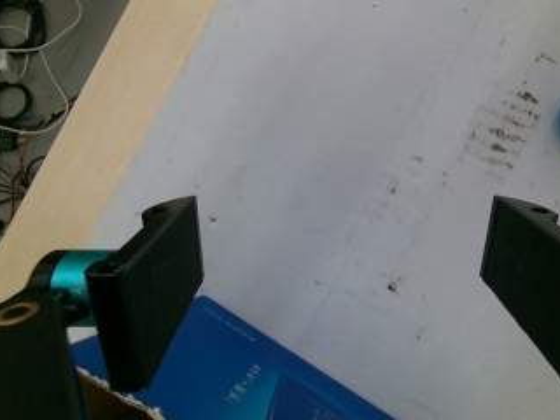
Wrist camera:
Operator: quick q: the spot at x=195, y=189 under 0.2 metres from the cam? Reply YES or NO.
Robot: NO
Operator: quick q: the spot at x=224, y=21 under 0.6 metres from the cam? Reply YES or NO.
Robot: YES
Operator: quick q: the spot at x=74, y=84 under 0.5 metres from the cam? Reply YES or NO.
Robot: NO
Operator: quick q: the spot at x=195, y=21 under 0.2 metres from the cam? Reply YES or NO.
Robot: NO
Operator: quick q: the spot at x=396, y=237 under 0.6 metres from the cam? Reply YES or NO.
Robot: YES
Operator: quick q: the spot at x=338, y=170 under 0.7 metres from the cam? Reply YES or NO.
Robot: YES
